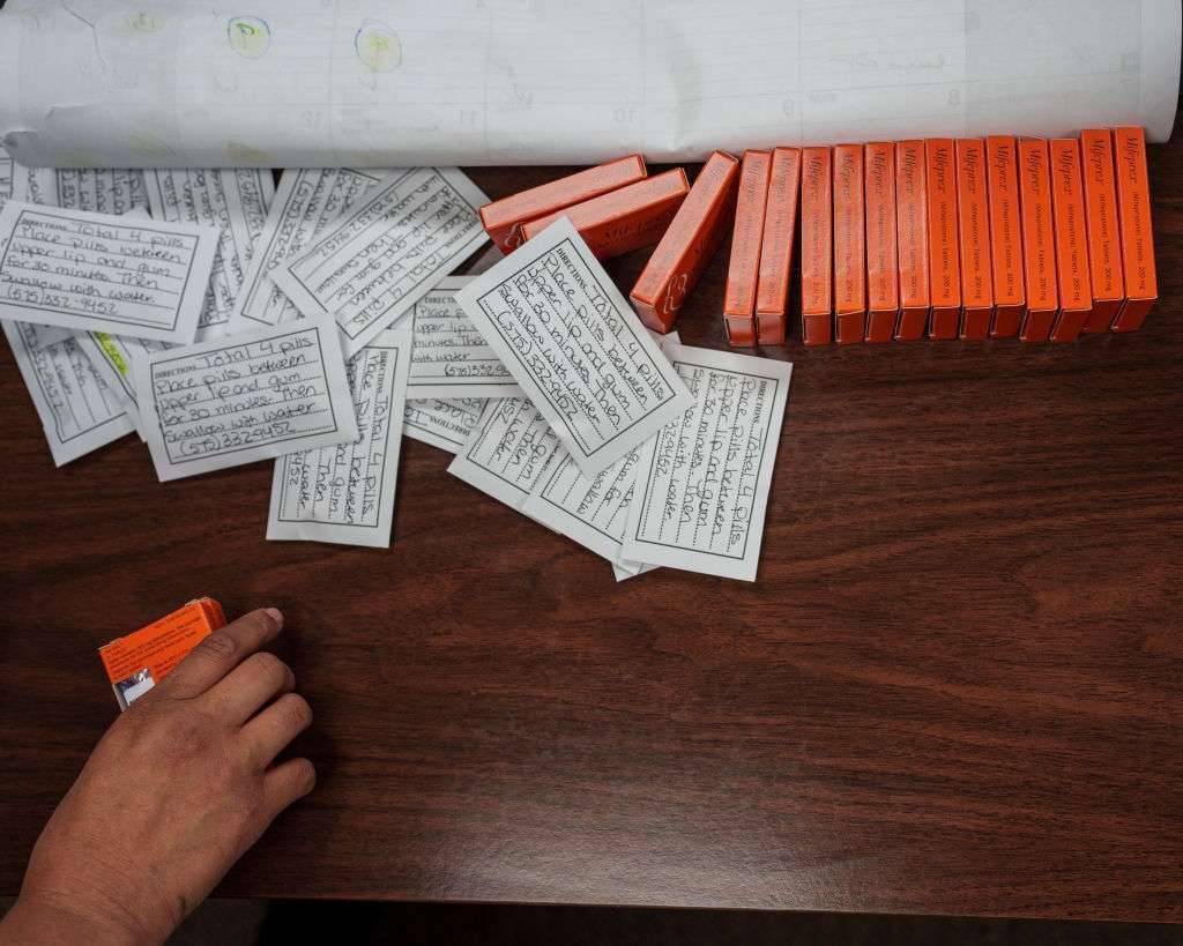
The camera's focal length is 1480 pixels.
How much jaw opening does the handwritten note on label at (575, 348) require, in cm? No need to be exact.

My estimate is 5 cm.

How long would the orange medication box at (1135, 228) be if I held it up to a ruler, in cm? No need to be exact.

Approximately 8 cm.

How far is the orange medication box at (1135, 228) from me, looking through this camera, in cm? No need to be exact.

Around 56 cm.

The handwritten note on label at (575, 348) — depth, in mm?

It's 585 mm away.

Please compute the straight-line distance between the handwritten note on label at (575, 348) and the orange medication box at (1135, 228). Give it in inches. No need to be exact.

Just about 9 in.

